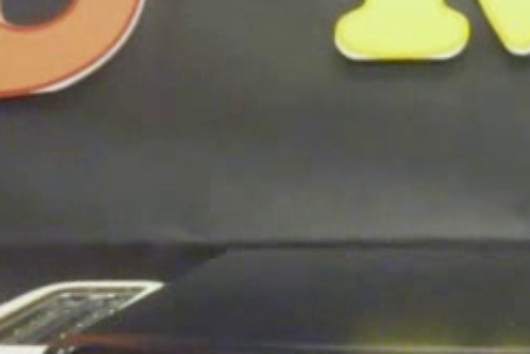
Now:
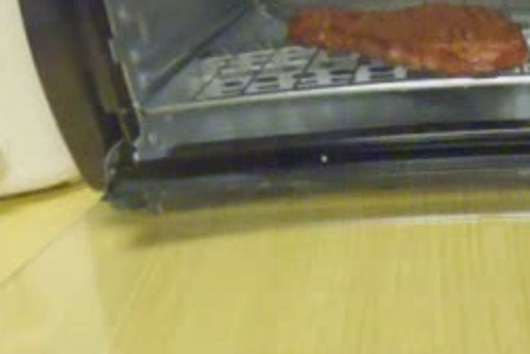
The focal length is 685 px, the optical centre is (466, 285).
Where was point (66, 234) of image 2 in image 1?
out of view
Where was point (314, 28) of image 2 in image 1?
out of view
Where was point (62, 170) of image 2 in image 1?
out of view
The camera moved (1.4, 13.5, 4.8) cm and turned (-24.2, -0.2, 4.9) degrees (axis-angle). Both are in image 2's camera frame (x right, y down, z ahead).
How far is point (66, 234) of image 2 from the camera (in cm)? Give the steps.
Same point in image 1: out of view, so can't triangulate
Depth by eye ≈ 28.7 cm
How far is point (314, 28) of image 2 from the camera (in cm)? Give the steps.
Same point in image 1: out of view, so can't triangulate
Depth by eye ≈ 30.5 cm
